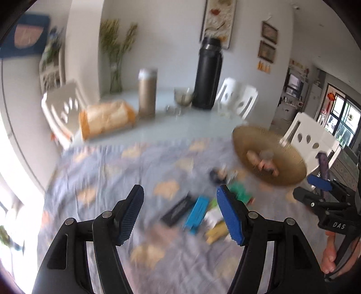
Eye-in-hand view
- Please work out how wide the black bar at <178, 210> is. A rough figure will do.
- 0.03 m
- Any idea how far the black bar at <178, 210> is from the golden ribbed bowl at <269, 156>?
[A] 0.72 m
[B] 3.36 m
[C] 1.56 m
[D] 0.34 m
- D
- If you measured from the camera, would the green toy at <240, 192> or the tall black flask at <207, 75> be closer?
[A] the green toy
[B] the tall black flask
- A
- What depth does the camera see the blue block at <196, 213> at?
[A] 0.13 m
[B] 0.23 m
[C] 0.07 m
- B
